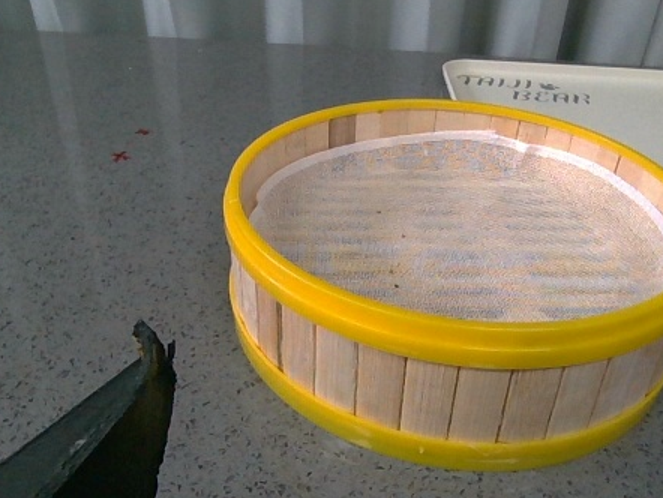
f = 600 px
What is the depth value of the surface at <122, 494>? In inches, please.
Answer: Roughly 3.3 inches
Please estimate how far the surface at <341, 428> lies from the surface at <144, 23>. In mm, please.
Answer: Roughly 666 millimetres
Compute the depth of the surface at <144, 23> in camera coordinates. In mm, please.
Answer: Roughly 750 millimetres
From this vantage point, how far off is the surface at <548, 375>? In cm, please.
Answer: Roughly 20.1 centimetres
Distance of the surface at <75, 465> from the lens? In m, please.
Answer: Roughly 0.073 metres
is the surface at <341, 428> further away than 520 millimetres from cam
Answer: No
